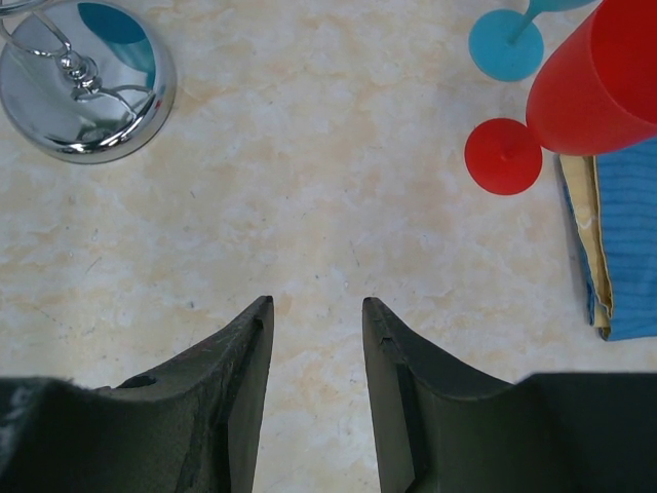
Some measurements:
Q1. On which side of the blue disc at pixel (505, 61) does the gripper appear in the picture, right or left?
A1. left

Q2. Which way along the image's horizontal axis does the blue cloth at pixel (628, 169) need to go to meet the blue disc at pixel (505, 61)? Reply with left or right.
A2. left

Q3. To bring the blue cloth at pixel (628, 169) over to the blue disc at pixel (505, 61), does the robot need to move it down or up in the image?
A3. up

Q4. Will moving the gripper forward by 0.29 meters undershoot the blue cloth at pixel (628, 169) at the fingertips?
A4. No.

